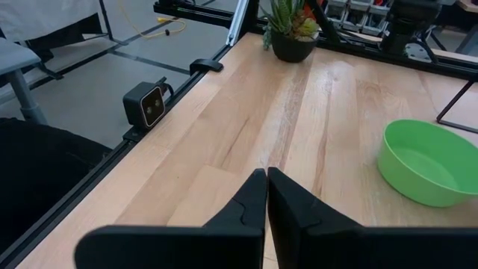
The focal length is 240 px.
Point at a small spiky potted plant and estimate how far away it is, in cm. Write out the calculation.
Position in the image: (291, 33)
Edges: (265, 31), (317, 31)
Size in the image = 317 - 265 = 52 px
Real size ~ 10.4 cm
Depth = focal length * real size / size in the image = 240 * 10.4 / 52 = 48.0 cm
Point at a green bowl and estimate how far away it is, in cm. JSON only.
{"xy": [427, 157], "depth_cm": 32.3}
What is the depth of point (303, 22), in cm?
45.0
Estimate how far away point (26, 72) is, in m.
1.720
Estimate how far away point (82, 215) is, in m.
0.227
